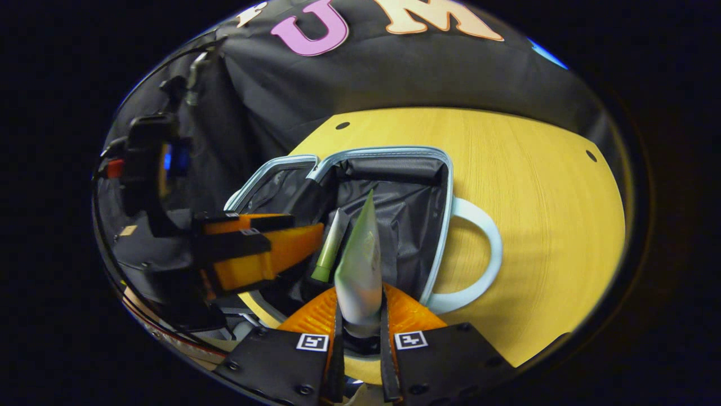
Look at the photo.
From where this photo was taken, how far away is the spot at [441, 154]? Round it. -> About 9 in
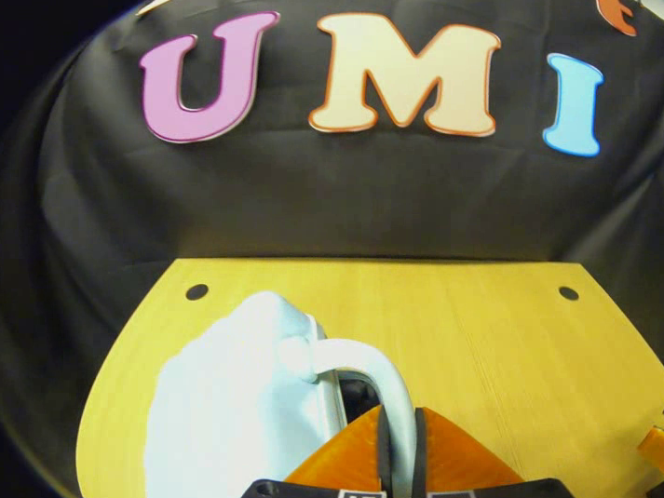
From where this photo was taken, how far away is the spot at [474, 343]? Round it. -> About 17 in
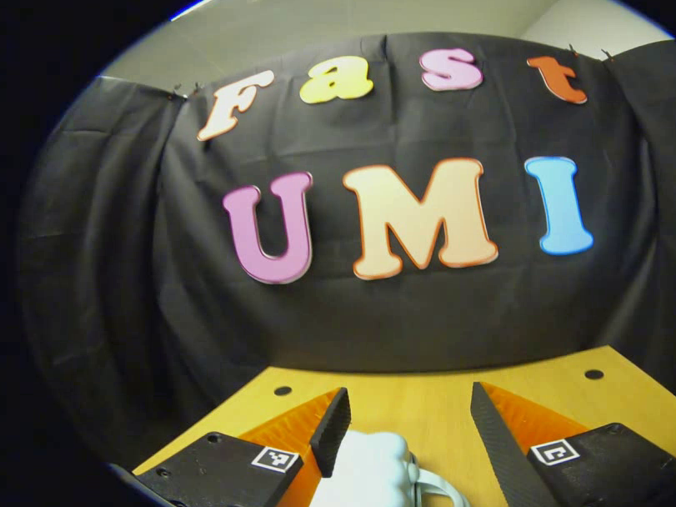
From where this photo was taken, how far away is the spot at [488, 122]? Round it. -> About 21 in
